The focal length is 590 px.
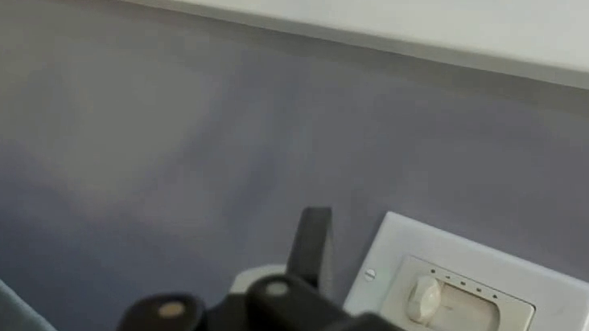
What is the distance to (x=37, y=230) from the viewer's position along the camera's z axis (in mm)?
476

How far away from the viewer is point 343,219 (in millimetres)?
326

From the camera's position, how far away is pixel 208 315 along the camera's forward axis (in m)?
0.117

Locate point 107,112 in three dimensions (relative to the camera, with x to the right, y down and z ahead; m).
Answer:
(-0.144, -0.042, 0.488)

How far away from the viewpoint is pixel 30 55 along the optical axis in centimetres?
58.9

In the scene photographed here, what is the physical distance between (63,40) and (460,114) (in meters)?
0.401

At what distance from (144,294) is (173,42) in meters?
0.196

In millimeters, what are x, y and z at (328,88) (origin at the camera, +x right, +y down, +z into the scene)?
(22, -48, 367)

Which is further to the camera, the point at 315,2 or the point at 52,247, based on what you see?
the point at 52,247

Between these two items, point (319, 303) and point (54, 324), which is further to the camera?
point (54, 324)

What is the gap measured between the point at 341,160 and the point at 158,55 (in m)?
0.207

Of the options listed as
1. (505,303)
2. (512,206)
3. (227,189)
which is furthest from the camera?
(227,189)

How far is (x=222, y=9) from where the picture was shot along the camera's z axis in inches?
17.42

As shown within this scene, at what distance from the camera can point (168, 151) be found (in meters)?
0.429

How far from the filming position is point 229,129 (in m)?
0.403

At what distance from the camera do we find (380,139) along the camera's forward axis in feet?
1.085

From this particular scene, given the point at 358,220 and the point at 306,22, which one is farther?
the point at 306,22

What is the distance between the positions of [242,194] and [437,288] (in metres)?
0.149

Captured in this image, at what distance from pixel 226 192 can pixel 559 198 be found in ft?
0.674

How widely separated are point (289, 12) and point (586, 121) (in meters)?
0.212

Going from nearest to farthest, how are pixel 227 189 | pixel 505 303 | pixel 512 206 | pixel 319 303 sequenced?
pixel 319 303, pixel 505 303, pixel 512 206, pixel 227 189

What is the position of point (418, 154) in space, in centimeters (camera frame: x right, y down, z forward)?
(6.7, -0.6, 31.4)

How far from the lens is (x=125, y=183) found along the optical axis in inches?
17.37
